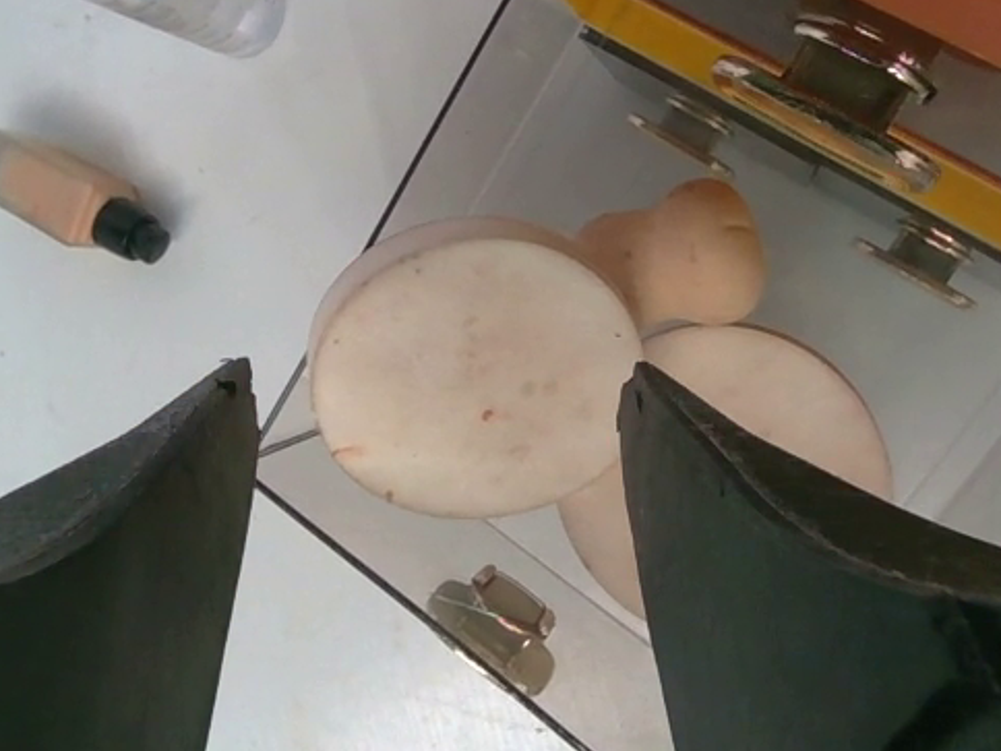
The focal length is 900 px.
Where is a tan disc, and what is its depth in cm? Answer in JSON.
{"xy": [474, 346], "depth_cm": 22.2}
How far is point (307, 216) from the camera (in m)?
0.384
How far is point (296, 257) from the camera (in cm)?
38.6
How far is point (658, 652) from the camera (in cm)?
12.2
